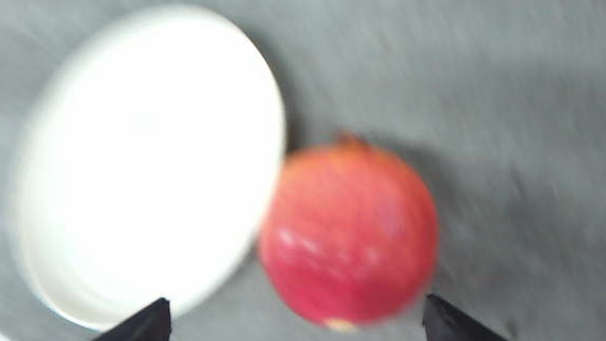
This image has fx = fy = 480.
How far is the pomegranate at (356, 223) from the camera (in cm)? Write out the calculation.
Physical span ≈ 7.5 cm
Endpoints: (320, 323), (383, 150)
Span in pixels = √((383 - 320)² + (323 - 150)²) = 184 px
Distance = focal length × physical span / span in pixels = 480 × 7.5 / 184 = 19.6 cm
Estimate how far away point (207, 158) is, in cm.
30.0
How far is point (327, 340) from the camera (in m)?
0.243
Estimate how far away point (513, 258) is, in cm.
21.7
